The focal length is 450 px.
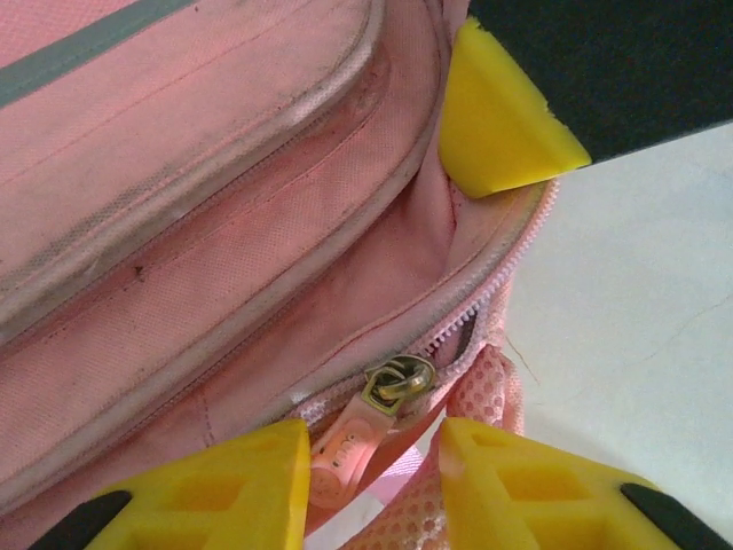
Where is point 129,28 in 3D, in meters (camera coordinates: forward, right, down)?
(0.149, -0.079, -0.082)

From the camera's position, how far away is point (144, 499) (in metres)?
0.062

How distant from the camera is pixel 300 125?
135 mm

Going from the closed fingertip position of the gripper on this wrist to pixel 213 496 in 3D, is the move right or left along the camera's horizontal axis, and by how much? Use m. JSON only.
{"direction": "left", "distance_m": 0.026}

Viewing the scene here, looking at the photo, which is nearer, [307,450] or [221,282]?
[307,450]

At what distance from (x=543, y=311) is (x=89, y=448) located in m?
0.192

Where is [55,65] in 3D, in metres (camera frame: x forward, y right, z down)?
(0.142, -0.100, -0.067)

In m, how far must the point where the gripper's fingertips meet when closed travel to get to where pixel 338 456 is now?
0.009

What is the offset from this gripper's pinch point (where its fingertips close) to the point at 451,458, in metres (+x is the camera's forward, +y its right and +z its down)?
(-0.012, 0.014, -0.001)

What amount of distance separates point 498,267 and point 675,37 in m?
0.052

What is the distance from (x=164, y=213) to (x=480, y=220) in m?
0.086

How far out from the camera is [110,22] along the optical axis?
0.149m

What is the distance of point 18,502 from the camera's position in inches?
4.35

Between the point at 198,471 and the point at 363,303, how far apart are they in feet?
0.246

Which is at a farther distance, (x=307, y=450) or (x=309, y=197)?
(x=309, y=197)

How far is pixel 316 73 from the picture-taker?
139 mm

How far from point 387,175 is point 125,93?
0.087 meters

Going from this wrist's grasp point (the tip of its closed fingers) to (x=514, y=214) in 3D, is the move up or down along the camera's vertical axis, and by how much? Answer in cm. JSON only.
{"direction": "up", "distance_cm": 4.9}

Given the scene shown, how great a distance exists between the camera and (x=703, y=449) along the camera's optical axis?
221 mm

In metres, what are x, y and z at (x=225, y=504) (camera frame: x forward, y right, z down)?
(0.071, -0.022, 0.036)

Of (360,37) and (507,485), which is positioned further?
(360,37)

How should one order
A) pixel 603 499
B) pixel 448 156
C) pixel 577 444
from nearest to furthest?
pixel 603 499, pixel 448 156, pixel 577 444

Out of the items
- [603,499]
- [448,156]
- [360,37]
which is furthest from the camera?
[360,37]

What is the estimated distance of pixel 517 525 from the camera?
0.181 ft

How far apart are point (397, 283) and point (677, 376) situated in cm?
18.3

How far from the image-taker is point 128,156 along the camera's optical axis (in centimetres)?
13.2

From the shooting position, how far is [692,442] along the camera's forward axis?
22.1 cm
